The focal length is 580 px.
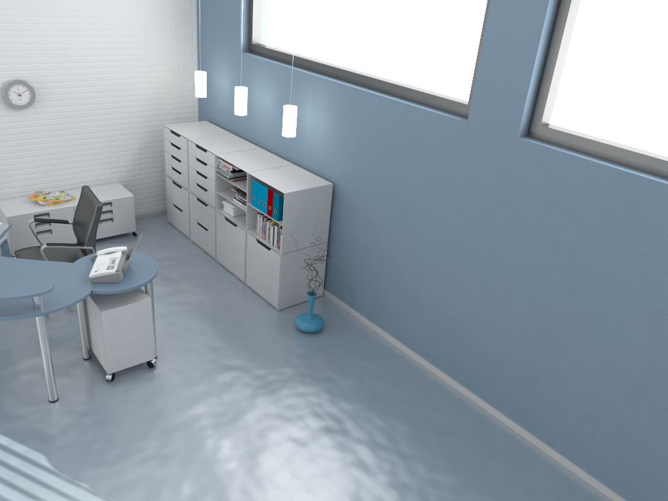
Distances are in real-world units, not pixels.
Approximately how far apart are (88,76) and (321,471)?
4553 mm

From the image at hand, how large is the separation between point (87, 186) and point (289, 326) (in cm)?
215

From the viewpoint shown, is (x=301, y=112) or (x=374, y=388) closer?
(x=374, y=388)

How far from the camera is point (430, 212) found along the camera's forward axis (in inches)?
170

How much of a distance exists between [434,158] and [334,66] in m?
1.40

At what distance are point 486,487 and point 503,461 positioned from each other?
0.29 m

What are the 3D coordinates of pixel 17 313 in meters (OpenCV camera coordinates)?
(-1.97, 0.39, 3.59)

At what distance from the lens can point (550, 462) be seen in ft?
12.8

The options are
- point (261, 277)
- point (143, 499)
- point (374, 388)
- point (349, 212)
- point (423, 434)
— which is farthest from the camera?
point (261, 277)

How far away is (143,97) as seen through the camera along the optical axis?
631 cm

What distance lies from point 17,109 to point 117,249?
239 centimetres

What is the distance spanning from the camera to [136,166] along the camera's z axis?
21.6 ft

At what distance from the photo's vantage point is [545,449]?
3965 mm

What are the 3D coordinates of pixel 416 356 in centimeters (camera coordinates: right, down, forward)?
(68, 87, 477)

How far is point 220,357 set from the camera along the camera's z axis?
181 inches

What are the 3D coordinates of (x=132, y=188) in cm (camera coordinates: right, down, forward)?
(-231, -72, 665)

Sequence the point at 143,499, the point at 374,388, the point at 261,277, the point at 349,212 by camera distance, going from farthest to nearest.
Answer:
the point at 261,277
the point at 349,212
the point at 374,388
the point at 143,499

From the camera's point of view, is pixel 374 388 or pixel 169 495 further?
pixel 374 388

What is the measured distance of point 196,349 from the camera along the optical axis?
15.3 ft

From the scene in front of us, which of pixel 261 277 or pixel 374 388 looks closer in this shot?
pixel 374 388

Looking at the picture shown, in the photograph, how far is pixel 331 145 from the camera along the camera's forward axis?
5.05m

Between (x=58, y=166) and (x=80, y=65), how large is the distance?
1054 millimetres

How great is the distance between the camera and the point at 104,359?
4184 mm
